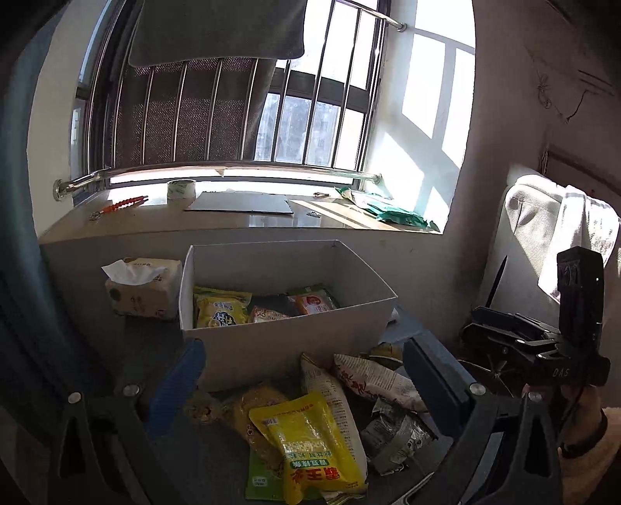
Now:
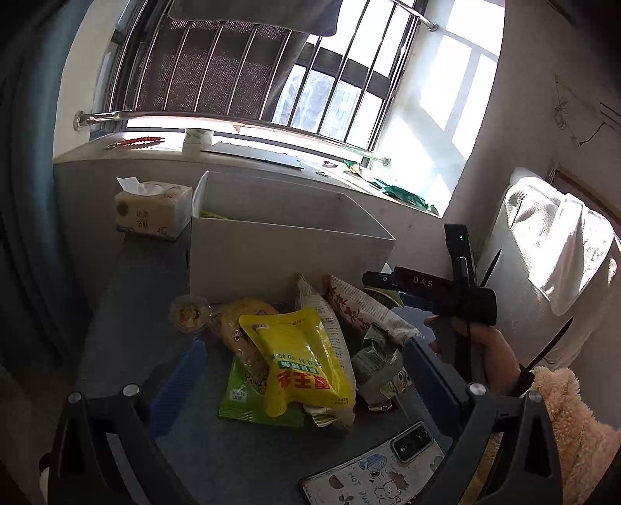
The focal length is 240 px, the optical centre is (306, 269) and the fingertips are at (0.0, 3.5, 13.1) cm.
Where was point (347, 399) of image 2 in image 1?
[357, 482]
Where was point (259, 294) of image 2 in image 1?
[265, 377]
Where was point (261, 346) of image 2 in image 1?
[273, 441]
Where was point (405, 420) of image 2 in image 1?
[419, 473]
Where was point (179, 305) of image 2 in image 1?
[190, 405]
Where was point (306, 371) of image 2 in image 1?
[316, 466]
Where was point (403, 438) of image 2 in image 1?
[415, 492]
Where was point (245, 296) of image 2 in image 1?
[253, 385]
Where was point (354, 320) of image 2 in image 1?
[362, 392]
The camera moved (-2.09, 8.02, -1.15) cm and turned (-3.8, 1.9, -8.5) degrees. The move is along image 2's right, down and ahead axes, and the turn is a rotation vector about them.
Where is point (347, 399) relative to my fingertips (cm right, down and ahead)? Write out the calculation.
Match in image 1: (357, 482)
Lens distortion: too large to triangulate
Depth by eye ≈ 17.2 cm
Right of the camera ≈ 3.3 cm
Down from the camera ≈ 10.6 cm
From the fingertips = (right, down, depth) − fingertips = (3.3, 10.6, 17.2) − (0.0, 3.5, 13.1) = (3.3, 7.1, 4.1) cm
Is that point where the fingertips would close? no
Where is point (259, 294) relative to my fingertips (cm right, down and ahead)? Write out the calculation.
Match in image 1: (265, 377)
Lens distortion: too large to triangulate
Depth by eye ≈ 31.2 cm
Right of the camera = (x − centre x) × depth ÷ focal length = (259 − 306) × 31.2 ÷ 240 = -6.1 cm
Down from the camera = (y − centre y) × depth ÷ focal length = (294 − 269) × 31.2 ÷ 240 = 3.2 cm
From the fingertips = (right, down, depth) − fingertips = (-6.1, 3.2, 31.2) − (0.0, 3.5, 13.1) = (-6.1, -0.3, 18.1) cm
Is that point where the fingertips would close? no
